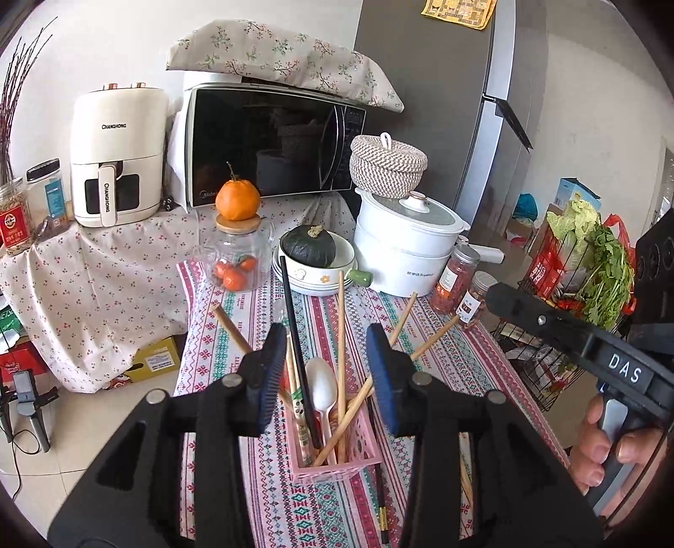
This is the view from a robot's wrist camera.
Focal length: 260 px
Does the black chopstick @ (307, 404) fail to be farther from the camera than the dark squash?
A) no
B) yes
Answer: B
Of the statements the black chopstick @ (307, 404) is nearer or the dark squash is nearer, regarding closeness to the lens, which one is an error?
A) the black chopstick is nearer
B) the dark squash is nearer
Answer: B
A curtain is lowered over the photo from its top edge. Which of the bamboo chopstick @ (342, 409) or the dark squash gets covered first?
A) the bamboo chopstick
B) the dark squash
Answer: B
